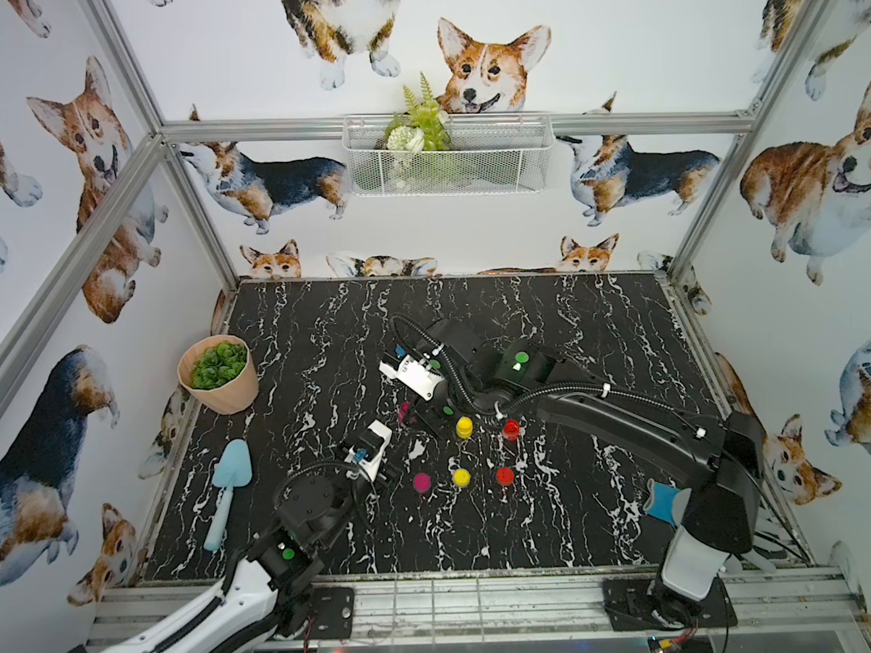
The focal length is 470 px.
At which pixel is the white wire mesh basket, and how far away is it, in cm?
(510, 152), 86.3 cm
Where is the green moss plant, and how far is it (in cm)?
(221, 362), 92.7 cm
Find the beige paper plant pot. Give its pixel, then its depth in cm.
(228, 397), 90.5 cm
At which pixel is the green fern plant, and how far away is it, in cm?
(422, 126), 83.9 cm
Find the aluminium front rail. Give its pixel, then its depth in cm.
(571, 615), 75.6 cm
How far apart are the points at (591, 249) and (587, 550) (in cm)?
73.3
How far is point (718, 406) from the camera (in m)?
1.006
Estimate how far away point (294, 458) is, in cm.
93.0
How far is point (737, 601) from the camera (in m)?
0.772
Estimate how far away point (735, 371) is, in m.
1.069
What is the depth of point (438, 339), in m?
0.558
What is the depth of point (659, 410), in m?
0.477
